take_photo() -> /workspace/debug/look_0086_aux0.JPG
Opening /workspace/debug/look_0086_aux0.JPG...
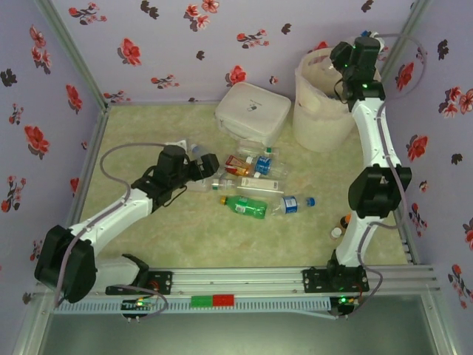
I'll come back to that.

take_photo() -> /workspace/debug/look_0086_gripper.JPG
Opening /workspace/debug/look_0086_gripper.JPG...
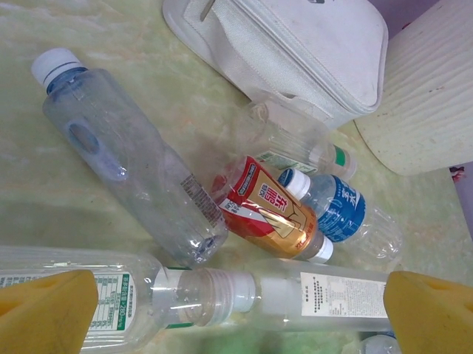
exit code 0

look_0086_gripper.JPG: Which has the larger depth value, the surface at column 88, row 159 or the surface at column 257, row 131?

the surface at column 257, row 131

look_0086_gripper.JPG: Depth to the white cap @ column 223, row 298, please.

20.7cm

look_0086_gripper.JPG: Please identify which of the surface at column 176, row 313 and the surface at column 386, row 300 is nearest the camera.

the surface at column 386, row 300

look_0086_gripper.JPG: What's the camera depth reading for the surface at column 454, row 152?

38.5cm

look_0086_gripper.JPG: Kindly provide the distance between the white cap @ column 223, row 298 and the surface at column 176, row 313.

3.5cm

